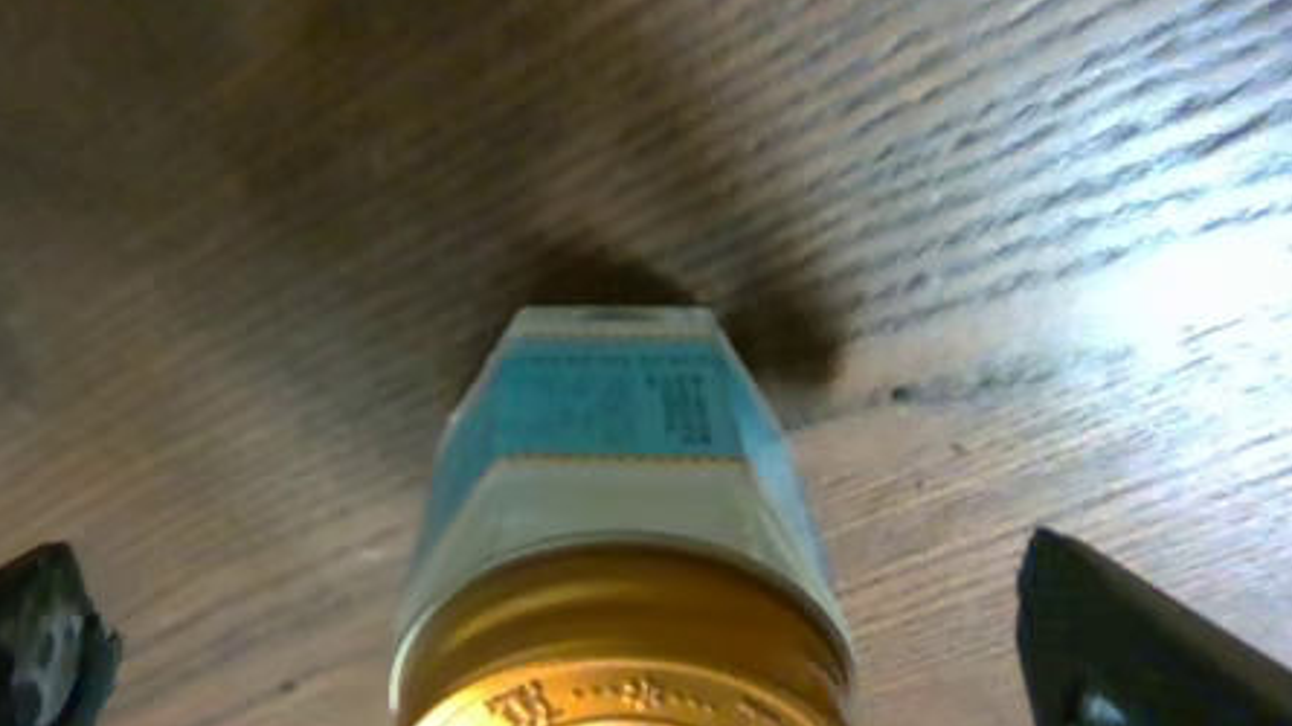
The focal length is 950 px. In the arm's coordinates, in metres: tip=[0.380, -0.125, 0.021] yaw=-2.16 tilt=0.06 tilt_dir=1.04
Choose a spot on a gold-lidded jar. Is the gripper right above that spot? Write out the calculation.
Gold-lidded jar: pixel (614, 579)
Where the gripper would land: (531, 420)
Offset right in the image ≈ 0.008 m
Offset up in the image ≈ 0.016 m (measured in the arm's xy plane; from this camera angle, the point appears below the landing spot)
Image right, in the arm's axes = (cos(yaw), sin(yaw)) = (cos(-2.16), sin(-2.16)) = (-0.556, -0.831)
Image up, in the arm's axes = (-sin(yaw), cos(yaw)) = (0.831, -0.556)
Move = offset right × image right + offset up × image up = 0.008 × (-0.556, -0.831) + 0.016 × (0.831, -0.556) = (0.009, -0.016) m
New position = tip + move = (0.380, -0.125) + (0.009, -0.016) = (0.389, -0.141) m
Length of the move = √(0.009² + (-0.016)²) = 0.018 m
Lined up (within 0.02 m)? 0.018 < 0.02, so yes
